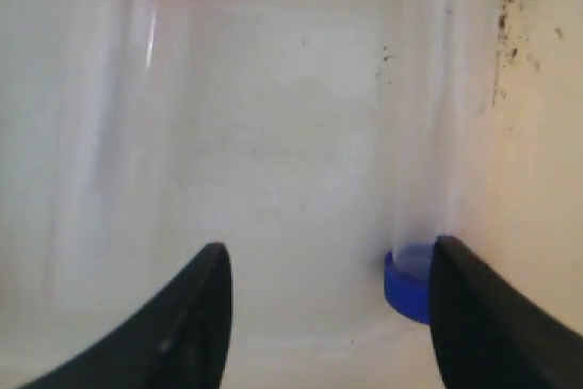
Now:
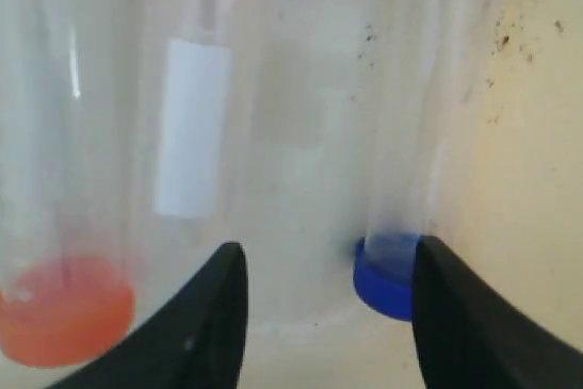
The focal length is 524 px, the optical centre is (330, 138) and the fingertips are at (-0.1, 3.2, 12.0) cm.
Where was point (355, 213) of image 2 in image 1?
[383, 227]
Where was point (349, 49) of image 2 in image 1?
[367, 72]
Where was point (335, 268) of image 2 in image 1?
[366, 280]
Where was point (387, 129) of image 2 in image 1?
[407, 143]
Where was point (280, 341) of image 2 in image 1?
[316, 356]
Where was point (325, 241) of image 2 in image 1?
[355, 255]
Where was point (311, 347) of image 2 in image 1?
[344, 363]
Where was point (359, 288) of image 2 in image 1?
[390, 298]
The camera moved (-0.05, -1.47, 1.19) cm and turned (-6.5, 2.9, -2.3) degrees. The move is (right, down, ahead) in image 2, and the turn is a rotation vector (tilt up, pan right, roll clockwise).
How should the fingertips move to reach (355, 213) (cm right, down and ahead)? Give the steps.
Match in image 1: (383, 227)
Lens distortion: small
Corrected for the turn = (383, 227) rotated by (6.5, -2.9, 2.3) degrees = (353, 168)
Parallax in y = 168 - 213 = -45 px
Pixels from centre = 168 - 138 = 30 px
Depth = (focal length * move down - pixels from centre * move ahead) / parallax = (524 * (-1.47) - 30 * 1.19) / (-45) = (-770.28 - 35.7) / (-45) = -805.98 / (-45) = 17.9 cm
Right of the camera = (x - centre x) * depth / focal length = (355 - 330) * 17.9 / 524 = 0.9 cm
Down from the camera = (y - centre y) * depth / focal length = (213 - 138) * 17.9 / 524 = 2.6 cm
From the fingertips = (right, down, depth) - fingertips = (0.9, 2.6, 17.9) - (-0.1, 3.2, 12.0) = (1.0, -0.6, 5.9) cm
Between the fingers? no
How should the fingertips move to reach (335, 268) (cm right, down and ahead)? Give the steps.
Match in image 1: (366, 280)
Lens distortion: small
Corrected for the turn = (366, 280) rotated by (6.5, -2.9, 2.3) degrees = (334, 218)
Parallax in y = 218 - 268 = -50 px
Pixels from centre = 218 - 138 = 80 px
Depth = (focal length * move down - pixels from centre * move ahead) / parallax = (524 * (-1.47) - 80 * 1.19) / (-50) = (-770.28 - 95.2) / (-50) = -865.48 / (-50) = 17.3 cm
Right of the camera = (x - centre x) * depth / focal length = (335 - 330) * 17.3 / 524 = 0.2 cm
Down from the camera = (y - centre y) * depth / focal length = (268 - 138) * 17.3 / 524 = 4.3 cm
From the fingertips = (right, down, depth) - fingertips = (0.2, 4.3, 17.3) - (-0.1, 3.2, 12.0) = (0.3, 1.1, 5.3) cm
Between the fingers? no
